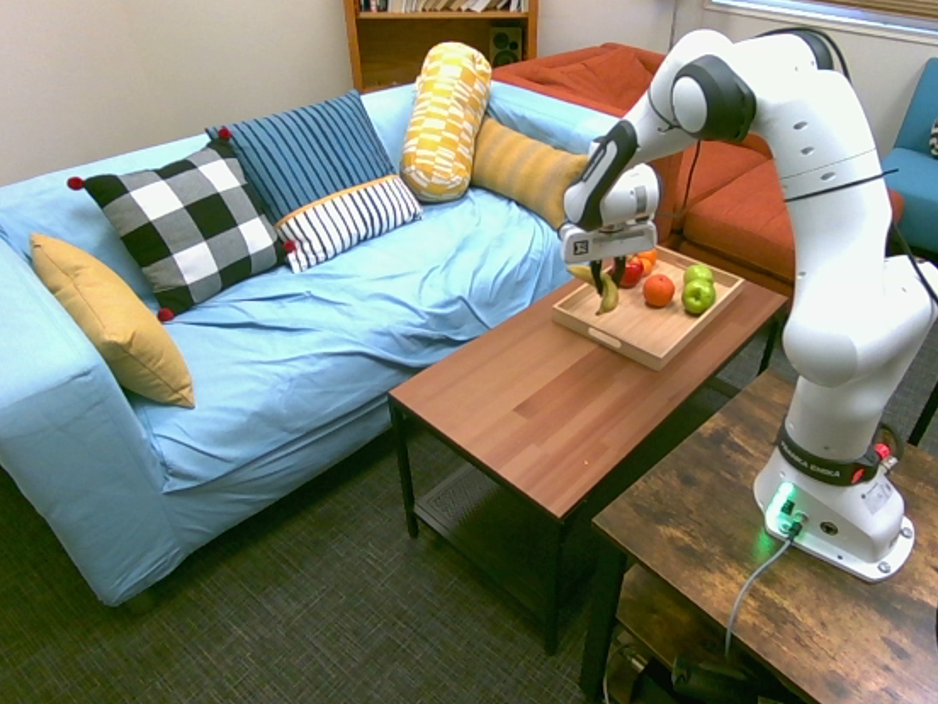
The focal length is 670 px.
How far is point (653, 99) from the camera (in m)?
0.996
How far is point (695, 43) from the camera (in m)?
0.904
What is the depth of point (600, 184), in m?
1.114
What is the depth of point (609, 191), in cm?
111.8
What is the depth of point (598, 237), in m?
1.359
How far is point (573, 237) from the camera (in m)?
1.344
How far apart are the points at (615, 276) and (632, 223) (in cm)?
13.6
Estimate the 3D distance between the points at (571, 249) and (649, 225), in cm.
16.4
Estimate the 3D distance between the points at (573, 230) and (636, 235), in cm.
13.5
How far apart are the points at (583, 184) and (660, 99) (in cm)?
22.2
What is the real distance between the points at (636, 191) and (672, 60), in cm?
28.6
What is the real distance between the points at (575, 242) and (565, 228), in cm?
3.4
